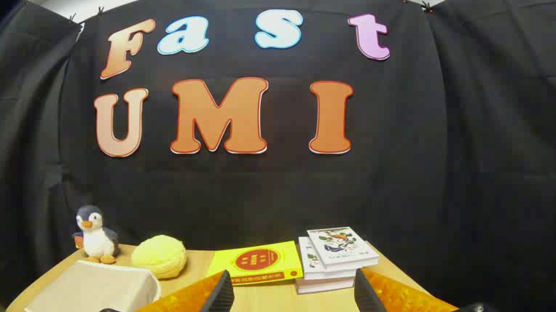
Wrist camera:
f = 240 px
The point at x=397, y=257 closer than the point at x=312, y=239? nope
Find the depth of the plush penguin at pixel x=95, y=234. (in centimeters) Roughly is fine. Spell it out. fifty-six centimetres
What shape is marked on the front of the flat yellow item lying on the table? It has a red oval on it.
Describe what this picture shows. A table holding a plush penguin, a yellow rounded object, a flat yellow item and a stack of books stands before a black curtain with letters on it, with gripper fingers at the bottom edge.
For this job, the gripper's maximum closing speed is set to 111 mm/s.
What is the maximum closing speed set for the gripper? 111 mm/s
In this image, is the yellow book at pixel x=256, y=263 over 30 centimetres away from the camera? yep
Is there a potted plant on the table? No, there isn't.
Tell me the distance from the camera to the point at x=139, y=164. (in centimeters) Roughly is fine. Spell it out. eighty-six centimetres
